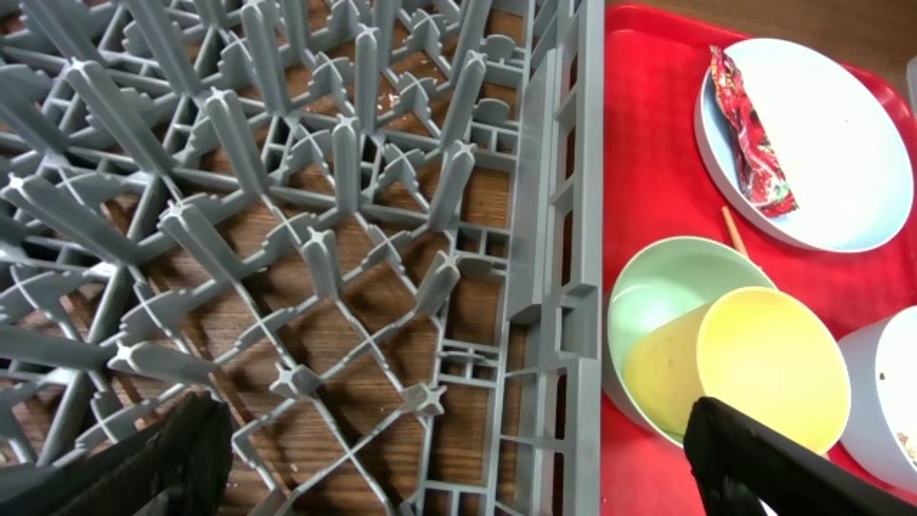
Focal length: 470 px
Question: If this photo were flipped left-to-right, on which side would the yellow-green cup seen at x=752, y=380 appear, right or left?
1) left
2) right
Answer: 1) left

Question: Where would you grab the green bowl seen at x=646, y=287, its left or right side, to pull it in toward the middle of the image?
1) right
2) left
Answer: 2) left

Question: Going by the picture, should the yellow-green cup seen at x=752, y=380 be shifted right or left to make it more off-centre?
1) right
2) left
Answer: 1) right

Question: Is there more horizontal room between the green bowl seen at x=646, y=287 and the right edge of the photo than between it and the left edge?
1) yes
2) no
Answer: 2) no

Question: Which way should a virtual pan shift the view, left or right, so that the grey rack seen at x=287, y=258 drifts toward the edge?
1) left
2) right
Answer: 2) right

